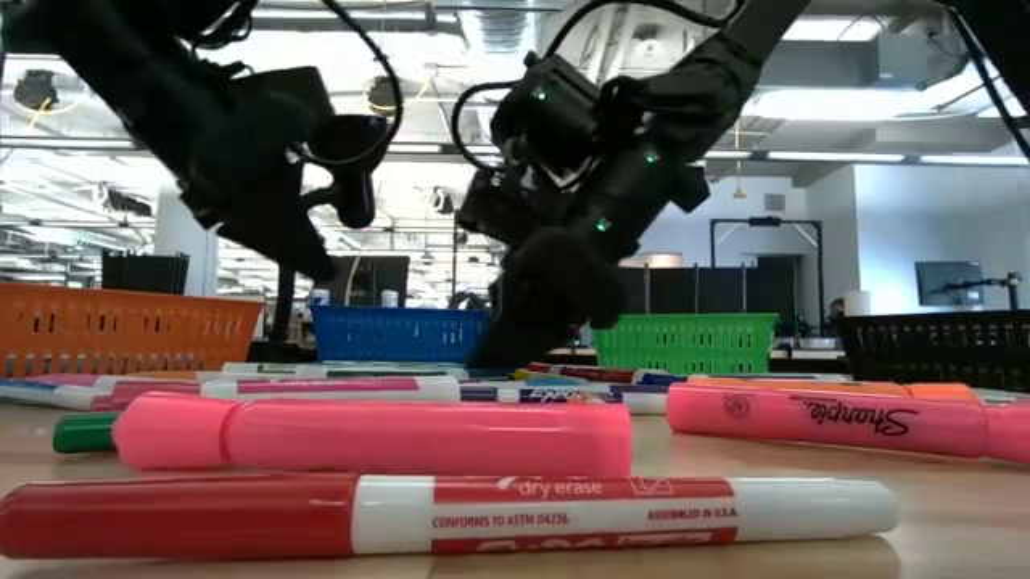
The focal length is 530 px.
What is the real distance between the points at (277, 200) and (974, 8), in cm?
52.0
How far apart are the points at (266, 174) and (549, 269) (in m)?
0.176
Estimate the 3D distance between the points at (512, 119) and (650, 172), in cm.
10.1
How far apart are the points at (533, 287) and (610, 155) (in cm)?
11.7
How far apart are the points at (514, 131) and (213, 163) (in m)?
0.192
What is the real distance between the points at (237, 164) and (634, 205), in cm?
23.1
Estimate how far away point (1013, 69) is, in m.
0.390
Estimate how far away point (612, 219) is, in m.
0.338
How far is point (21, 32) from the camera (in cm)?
29.0
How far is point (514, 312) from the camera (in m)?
0.320
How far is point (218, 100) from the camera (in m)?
0.313
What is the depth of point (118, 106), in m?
0.287
